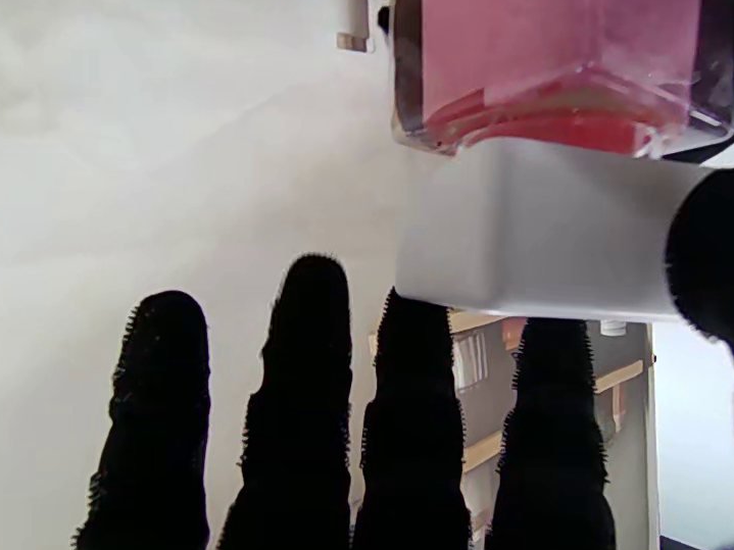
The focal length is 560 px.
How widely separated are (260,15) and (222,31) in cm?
5.2

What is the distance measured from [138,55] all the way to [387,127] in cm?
30.6

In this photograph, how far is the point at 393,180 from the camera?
2.462ft

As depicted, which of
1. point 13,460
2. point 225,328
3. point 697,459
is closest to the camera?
point 13,460

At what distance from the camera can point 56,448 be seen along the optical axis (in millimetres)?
542

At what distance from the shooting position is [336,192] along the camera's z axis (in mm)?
703

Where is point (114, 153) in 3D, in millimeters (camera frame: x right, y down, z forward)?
(-243, -118, 566)

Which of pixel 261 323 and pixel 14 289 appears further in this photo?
pixel 261 323

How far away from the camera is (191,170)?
60.8 cm

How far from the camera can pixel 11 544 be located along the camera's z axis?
0.522 meters

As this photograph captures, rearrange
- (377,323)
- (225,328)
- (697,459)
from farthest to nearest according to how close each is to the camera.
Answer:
(697,459) → (377,323) → (225,328)

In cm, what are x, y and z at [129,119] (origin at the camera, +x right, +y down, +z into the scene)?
(-23.2, -15.2, 57.2)

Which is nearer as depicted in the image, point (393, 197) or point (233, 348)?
point (233, 348)

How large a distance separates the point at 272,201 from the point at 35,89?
24.3 cm

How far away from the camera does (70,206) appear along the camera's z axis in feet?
1.795

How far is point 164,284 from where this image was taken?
0.594 m

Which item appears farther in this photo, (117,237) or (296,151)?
(296,151)

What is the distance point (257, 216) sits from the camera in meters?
0.648

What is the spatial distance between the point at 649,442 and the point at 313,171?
36.30 inches

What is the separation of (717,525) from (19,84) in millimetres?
3036

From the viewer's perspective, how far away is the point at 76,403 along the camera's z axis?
55.0cm

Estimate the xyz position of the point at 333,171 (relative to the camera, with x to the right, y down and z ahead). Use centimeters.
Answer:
(-4.0, -12.7, 70.1)
